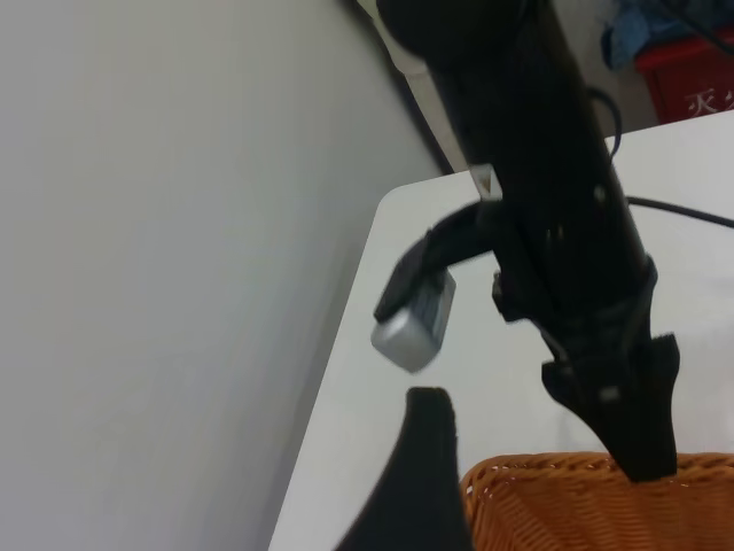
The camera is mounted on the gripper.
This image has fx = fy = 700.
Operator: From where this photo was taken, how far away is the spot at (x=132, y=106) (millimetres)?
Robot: 580 millimetres
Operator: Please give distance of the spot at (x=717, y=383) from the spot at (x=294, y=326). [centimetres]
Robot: 41.5 centimetres
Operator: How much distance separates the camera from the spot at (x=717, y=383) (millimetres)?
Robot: 557 millimetres
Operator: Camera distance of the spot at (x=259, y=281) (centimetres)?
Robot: 71.4 centimetres
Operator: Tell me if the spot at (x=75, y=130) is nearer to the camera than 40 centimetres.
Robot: No
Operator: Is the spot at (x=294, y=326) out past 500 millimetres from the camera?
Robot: Yes
